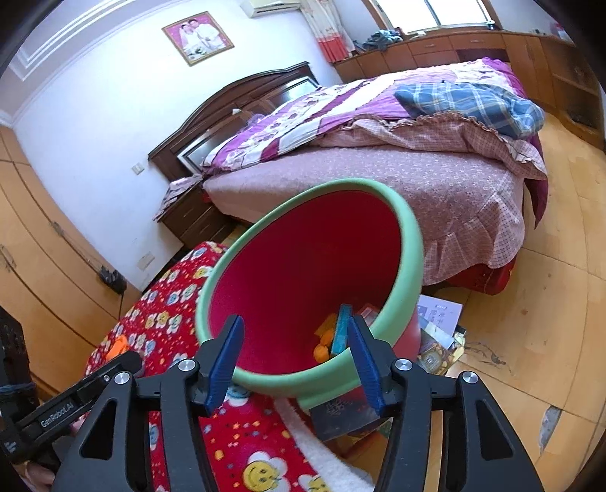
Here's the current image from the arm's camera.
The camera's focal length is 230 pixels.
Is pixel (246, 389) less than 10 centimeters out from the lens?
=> no
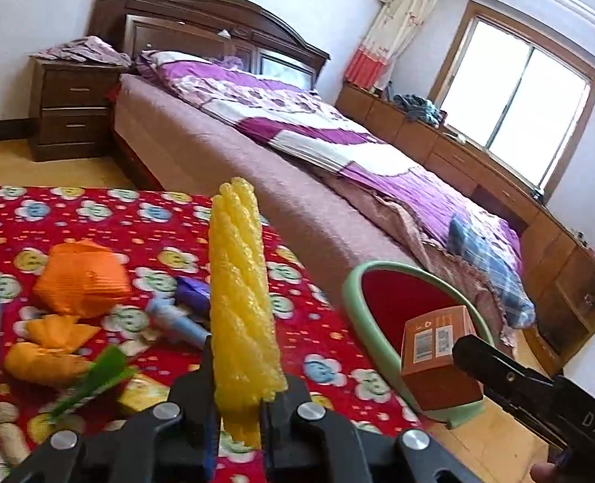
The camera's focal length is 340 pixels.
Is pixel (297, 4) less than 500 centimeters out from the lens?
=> yes
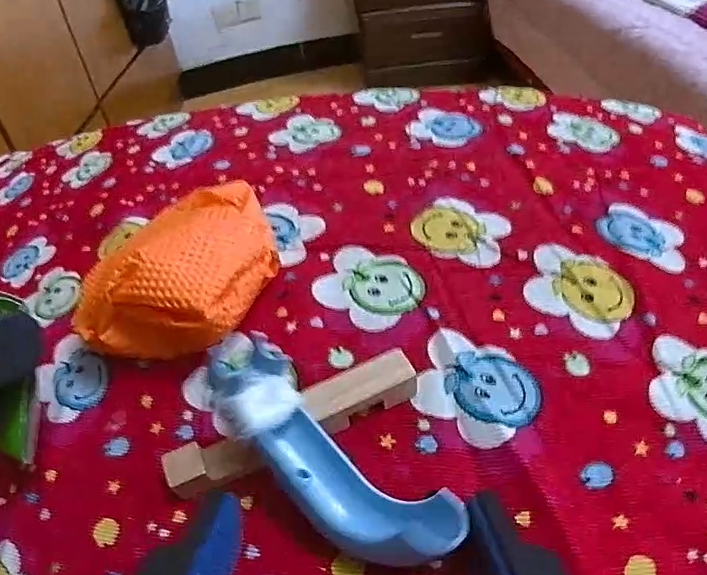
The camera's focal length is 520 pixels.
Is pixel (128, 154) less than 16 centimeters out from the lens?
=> no
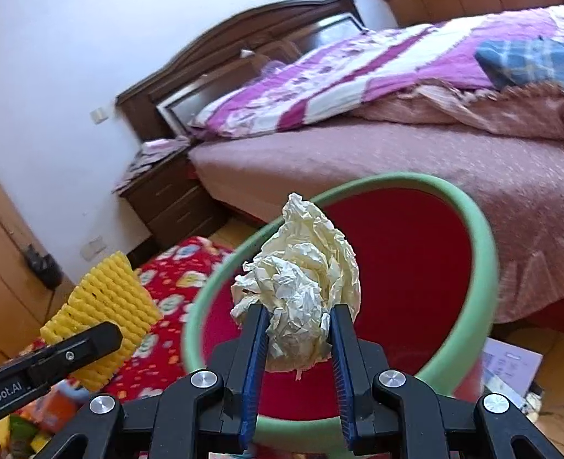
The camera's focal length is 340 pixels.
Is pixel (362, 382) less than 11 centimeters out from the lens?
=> yes
